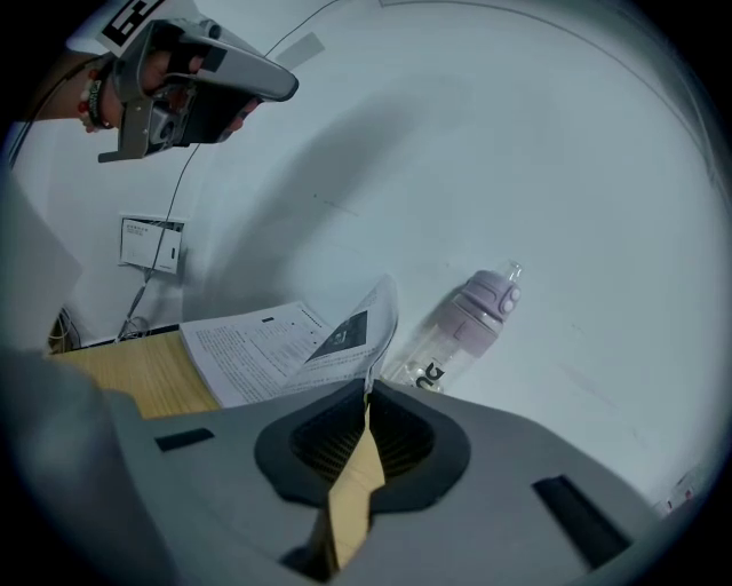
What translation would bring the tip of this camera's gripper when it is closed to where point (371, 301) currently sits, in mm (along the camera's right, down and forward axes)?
(14, -36, 238)

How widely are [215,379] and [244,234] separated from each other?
1.746 feet

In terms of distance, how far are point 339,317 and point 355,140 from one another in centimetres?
42.4

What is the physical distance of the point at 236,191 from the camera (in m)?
0.525

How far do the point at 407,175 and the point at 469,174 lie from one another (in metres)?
0.118

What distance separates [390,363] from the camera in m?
0.348

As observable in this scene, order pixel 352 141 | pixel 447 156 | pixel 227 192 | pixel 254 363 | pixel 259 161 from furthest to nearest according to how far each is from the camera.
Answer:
pixel 227 192 > pixel 259 161 > pixel 352 141 > pixel 447 156 > pixel 254 363

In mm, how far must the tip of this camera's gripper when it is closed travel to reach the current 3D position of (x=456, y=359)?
177

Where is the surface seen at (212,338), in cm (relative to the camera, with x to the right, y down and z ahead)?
(-22.4, 6.5, 19.5)

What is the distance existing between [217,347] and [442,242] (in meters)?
0.395

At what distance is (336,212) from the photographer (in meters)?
0.366

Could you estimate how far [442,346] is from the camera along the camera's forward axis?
0.753 feet

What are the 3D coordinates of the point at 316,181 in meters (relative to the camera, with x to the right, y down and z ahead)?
(-0.129, -0.281, 0.380)

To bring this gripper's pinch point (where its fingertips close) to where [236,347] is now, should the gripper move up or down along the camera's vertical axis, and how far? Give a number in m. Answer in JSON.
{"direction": "down", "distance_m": 0.027}

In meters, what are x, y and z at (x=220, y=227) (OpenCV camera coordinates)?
(-0.638, -0.285, 0.586)

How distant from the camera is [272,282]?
0.464 meters

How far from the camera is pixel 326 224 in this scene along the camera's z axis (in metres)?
0.378

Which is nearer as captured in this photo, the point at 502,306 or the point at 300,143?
the point at 502,306

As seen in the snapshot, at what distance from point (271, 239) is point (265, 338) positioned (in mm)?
320

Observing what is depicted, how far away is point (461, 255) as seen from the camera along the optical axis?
28.0 centimetres

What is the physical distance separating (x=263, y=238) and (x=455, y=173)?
20.76 inches

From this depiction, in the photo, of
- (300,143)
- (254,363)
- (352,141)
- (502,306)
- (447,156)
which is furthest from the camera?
(300,143)

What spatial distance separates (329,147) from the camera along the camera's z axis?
35.7 cm

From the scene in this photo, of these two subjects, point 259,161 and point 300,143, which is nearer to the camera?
point 300,143

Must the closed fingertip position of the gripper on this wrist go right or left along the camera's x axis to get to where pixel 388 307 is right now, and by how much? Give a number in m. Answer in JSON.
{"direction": "right", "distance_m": 0.047}

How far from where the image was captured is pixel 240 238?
20.53 inches

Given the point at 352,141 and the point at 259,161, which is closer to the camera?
the point at 352,141
